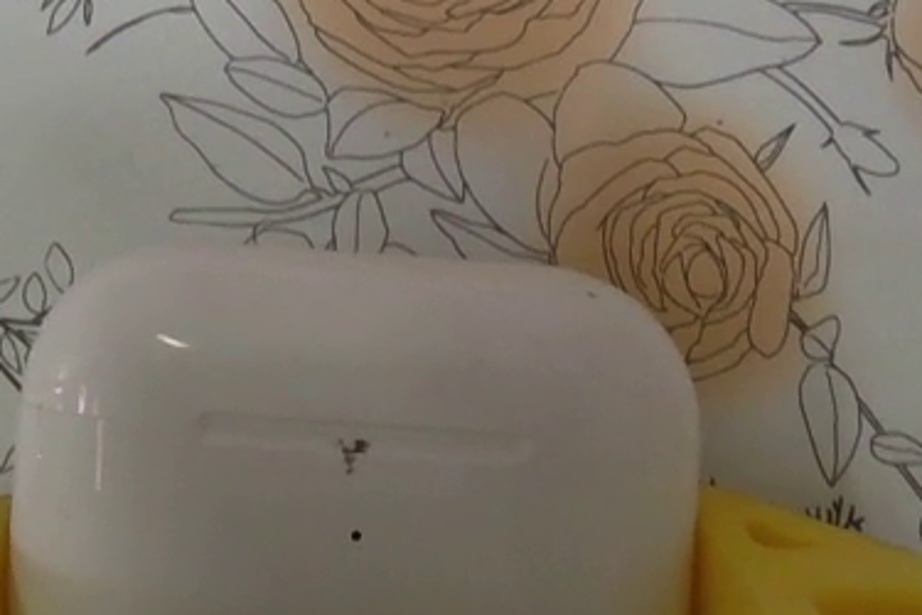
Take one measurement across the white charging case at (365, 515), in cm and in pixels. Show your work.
Physical size ≈ 5.7 cm
Endpoints: (16, 500), (691, 529)
Apparent size = √((691 - 16)² + (529 - 500)²) = 676 px
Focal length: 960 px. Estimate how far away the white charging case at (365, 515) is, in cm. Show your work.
Distance = focal length · physical size / apparent size = 960 · 5.7 / 676 = 8.1 cm
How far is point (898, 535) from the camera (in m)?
0.097
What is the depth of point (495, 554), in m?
0.077
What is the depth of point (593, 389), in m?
0.080
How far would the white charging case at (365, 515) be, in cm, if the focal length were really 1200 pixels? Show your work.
Distance = focal length · physical size / apparent size = 1200 · 5.7 / 676 = 10.1 cm
